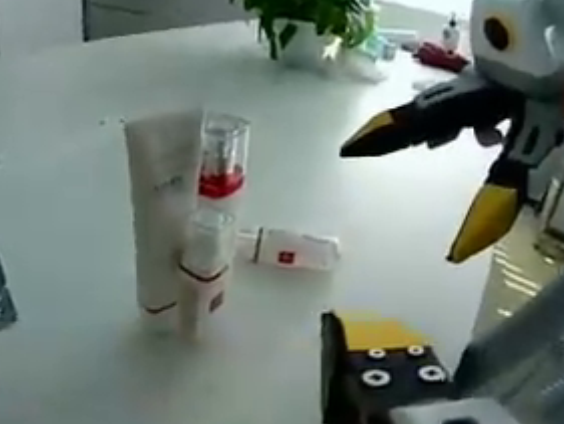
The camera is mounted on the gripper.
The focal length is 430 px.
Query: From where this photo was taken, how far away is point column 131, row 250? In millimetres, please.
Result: Looks like 404 mm.
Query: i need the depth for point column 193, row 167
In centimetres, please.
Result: Somewhere near 26.7 cm.
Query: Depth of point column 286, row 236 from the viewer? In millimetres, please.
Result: The depth is 419 mm.
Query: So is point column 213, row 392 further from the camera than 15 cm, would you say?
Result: yep
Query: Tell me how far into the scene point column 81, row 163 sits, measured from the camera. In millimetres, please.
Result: Maybe 522 mm.
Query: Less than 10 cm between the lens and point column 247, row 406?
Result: nope
